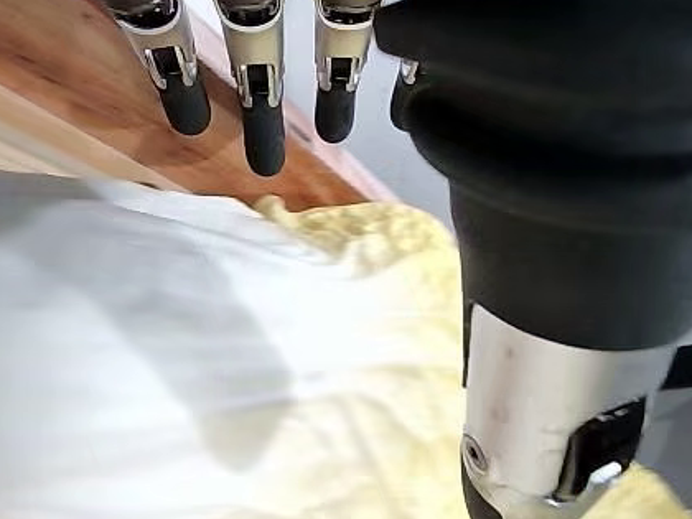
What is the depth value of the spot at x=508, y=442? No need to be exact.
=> 10 cm
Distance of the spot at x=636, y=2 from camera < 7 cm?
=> yes
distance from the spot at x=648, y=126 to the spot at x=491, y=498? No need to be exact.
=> 9 cm
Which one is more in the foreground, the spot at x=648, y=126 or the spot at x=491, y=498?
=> the spot at x=648, y=126
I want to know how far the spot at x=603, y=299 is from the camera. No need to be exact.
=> 7 cm
